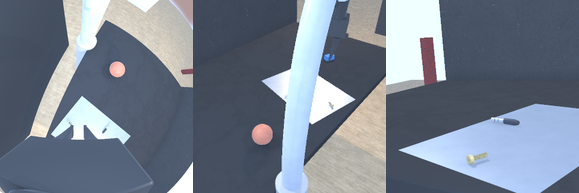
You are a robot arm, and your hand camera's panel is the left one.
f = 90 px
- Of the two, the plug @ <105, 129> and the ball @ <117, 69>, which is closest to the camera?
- The ball
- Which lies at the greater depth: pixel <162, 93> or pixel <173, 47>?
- Pixel <173, 47>
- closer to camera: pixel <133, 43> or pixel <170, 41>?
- Pixel <133, 43>
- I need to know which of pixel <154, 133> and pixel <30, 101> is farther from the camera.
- Pixel <30, 101>
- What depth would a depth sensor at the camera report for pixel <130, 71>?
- Around 433 millimetres
